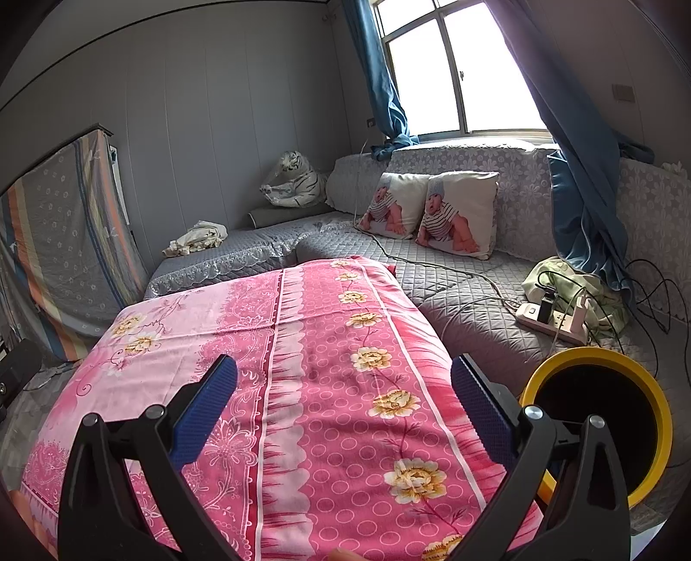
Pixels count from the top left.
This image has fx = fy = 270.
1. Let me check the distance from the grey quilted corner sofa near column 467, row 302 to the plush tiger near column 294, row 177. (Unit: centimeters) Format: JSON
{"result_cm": 192.0}
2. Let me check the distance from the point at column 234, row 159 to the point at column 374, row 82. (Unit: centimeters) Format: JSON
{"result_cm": 136.2}
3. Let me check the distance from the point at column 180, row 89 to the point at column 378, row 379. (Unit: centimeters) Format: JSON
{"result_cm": 268.9}
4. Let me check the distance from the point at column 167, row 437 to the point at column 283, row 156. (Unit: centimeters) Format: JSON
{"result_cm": 224.7}
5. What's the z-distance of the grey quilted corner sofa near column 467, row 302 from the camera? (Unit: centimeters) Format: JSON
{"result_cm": 63.6}
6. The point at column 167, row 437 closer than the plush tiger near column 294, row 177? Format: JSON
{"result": true}
